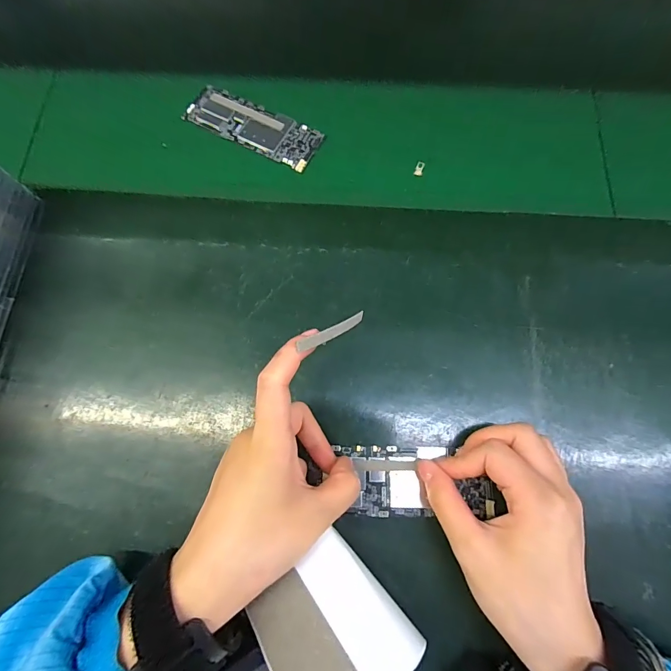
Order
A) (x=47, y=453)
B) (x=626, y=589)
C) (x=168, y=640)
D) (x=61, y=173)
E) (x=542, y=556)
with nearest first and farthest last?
(x=168, y=640), (x=542, y=556), (x=626, y=589), (x=47, y=453), (x=61, y=173)

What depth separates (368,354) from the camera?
0.275 metres

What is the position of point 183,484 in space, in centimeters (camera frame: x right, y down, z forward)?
(-10.3, 10.1, 25.3)

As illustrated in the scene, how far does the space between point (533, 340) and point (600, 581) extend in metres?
0.158

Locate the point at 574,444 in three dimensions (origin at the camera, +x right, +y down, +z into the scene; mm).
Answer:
(163, 75, 255)

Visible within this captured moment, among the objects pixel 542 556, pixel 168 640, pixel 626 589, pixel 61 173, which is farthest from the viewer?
pixel 61 173

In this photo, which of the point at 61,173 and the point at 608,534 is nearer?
the point at 608,534

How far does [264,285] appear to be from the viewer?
11.39 inches

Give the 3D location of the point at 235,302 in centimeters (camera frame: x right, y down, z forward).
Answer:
(-7.6, -2.5, 28.6)

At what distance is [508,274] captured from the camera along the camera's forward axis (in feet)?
0.945

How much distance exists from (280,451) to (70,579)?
5.59 inches

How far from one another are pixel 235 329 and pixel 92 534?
164mm

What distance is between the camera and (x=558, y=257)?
0.952 feet

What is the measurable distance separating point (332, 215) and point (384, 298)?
79mm

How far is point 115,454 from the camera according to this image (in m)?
0.259

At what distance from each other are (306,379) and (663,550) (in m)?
0.256

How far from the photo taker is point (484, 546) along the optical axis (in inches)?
7.87

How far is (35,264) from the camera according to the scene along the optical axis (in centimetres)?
29.7

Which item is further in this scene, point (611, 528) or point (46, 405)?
point (46, 405)

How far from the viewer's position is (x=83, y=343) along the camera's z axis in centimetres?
28.2

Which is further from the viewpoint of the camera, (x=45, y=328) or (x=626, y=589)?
(x=45, y=328)

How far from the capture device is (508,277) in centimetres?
28.8
